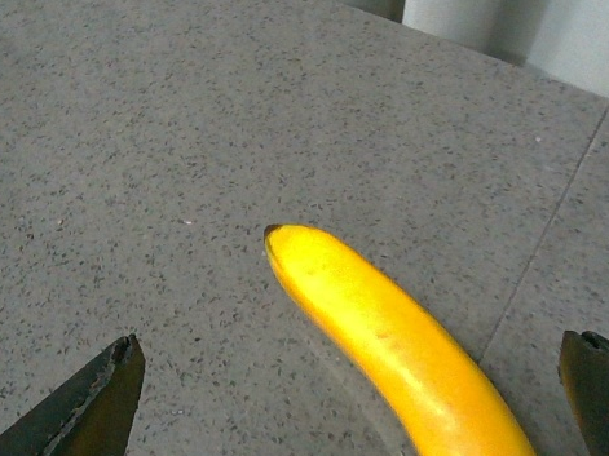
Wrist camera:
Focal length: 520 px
**Question:** What's the distance from my viewpoint to the banana at pixel (422, 393)? [m] Return JSON.
**Answer:** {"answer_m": 0.181}

**Question:** What's the distance from my viewpoint to the spot at (318, 155)? [m] Return JSON.
**Answer:** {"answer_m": 0.290}

**Question:** What's the distance from my viewpoint to the spot at (259, 262)? [m] Return JSON.
**Answer:** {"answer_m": 0.254}

**Question:** What's the distance from my viewpoint to the spot at (388, 155)? [m] Return JSON.
**Answer:** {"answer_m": 0.288}

**Question:** What's the distance from my viewpoint to the spot at (61, 111)? [m] Return JSON.
**Answer:** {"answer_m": 0.322}

**Question:** What's the distance from my viewpoint to the spot at (177, 301)? [m] Return JSON.
**Answer:** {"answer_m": 0.245}

**Question:** Is the spot at (166, 217) farther from the camera than the spot at (332, 8)? Return JSON.
**Answer:** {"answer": false}

**Question:** How much distance lies between the spot at (388, 155) and the banana at pixel (422, 393), point to point? [m] Return JSON.
**Answer:** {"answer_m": 0.146}

